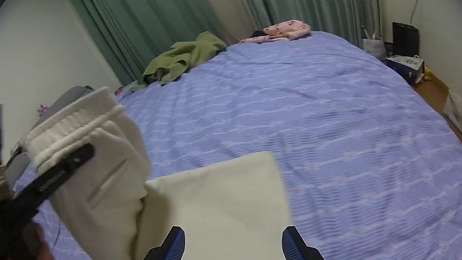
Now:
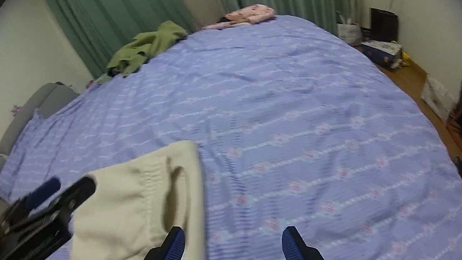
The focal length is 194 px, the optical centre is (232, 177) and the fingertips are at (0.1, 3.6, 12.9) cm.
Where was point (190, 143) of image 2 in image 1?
[269, 154]
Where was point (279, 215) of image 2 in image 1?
[359, 222]
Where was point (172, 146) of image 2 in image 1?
[248, 157]
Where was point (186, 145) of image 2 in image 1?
[265, 156]
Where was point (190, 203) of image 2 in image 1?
[278, 213]
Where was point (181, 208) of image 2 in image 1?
[269, 217]
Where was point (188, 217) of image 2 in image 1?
[276, 225]
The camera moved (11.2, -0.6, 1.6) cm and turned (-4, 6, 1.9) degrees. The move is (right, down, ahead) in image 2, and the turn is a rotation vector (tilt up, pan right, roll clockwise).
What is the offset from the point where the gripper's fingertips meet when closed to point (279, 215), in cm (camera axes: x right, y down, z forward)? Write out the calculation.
In image 1: (359, 222)
Lens distortion: too large to triangulate
Estimated depth ≈ 26.4 cm
Right of the camera ≈ 6.6 cm
Down from the camera ≈ 5.3 cm
Offset = (right, down, depth) − fingertips = (6.6, 5.3, 26.4) − (0.1, 3.6, 12.9) = (6.5, 1.7, 13.5) cm
Between the fingers? no
